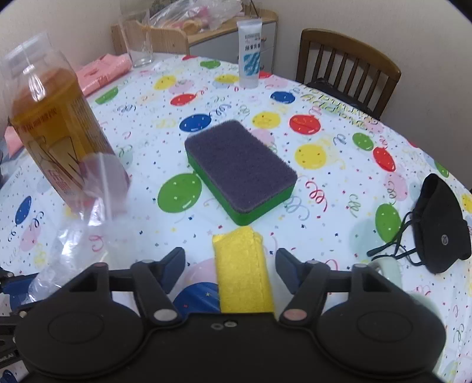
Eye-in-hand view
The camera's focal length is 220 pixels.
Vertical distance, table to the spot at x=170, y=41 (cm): 3.2
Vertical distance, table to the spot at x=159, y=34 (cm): 5.5
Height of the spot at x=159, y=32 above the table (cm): 6.1
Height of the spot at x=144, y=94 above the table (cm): 0.0
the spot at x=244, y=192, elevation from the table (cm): 2.8
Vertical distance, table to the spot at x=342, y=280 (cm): 9.5
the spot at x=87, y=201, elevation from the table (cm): 3.8
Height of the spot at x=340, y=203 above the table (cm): 0.0
